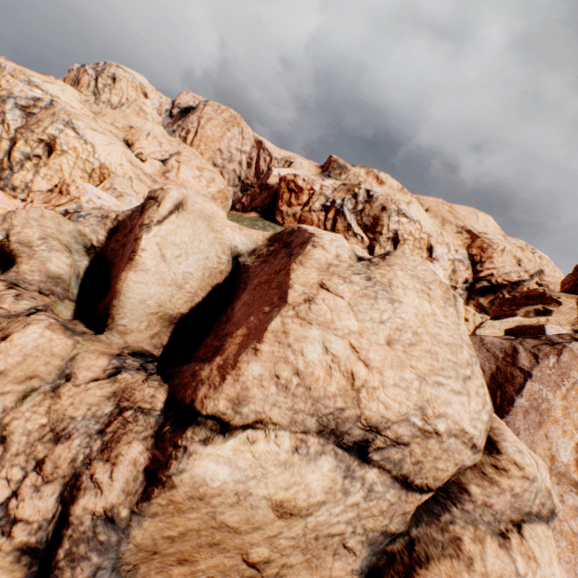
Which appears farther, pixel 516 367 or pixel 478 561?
pixel 516 367

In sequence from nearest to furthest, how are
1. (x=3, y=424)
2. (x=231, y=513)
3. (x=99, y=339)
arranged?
(x=231, y=513), (x=3, y=424), (x=99, y=339)

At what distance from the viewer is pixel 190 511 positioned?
2.41 metres

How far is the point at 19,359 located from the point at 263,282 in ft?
8.95

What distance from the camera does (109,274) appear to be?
5852 mm

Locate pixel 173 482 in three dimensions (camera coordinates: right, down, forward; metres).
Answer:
(-0.92, 1.55, 2.36)

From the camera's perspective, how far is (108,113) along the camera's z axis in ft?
194

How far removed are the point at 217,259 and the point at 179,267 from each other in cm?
81

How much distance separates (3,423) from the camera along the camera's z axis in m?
2.90

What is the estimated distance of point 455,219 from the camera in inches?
2714

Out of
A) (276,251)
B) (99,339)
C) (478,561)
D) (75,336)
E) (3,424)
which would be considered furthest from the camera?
(276,251)

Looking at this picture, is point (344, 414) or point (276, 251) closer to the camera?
point (344, 414)

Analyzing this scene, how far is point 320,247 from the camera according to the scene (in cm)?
383

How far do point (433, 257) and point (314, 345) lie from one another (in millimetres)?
65943

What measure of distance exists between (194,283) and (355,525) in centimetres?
389

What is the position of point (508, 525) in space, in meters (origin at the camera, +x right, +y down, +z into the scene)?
(2.15, 2.32, 2.90)

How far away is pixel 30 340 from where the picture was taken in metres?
3.11

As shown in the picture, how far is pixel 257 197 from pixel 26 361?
7109 cm

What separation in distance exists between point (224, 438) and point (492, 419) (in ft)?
9.78

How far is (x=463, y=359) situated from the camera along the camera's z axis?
3.05 metres

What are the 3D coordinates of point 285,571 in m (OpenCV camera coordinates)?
(-0.03, 2.62, 2.75)

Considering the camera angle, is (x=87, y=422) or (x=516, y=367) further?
(x=516, y=367)

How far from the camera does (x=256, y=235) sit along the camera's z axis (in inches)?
236
